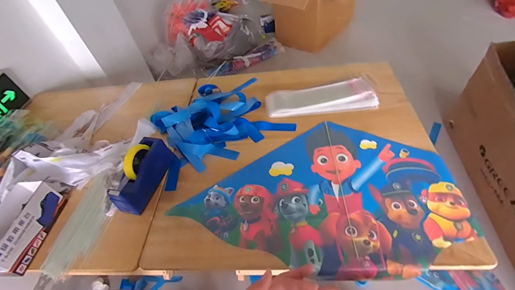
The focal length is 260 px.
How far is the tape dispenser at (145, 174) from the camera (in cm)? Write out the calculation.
Edge pixels: (164, 141), (119, 210)
True size ≈ 23.0 cm
Apparent size = sqrt((164 - 119)^2 + (210 - 141)^2) = 82 px
Depth = focal length * true size / apparent size = 260 * 23.0 / 82 = 72.9 cm
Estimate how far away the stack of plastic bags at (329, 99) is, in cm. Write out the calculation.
Edge pixels: (264, 102), (375, 91)
True size ≈ 39.5 cm
Apparent size = sqrt((375 - 264)^2 + (102 - 91)^2) = 112 px
Depth = focal length * true size / apparent size = 260 * 39.5 / 112 = 91.7 cm
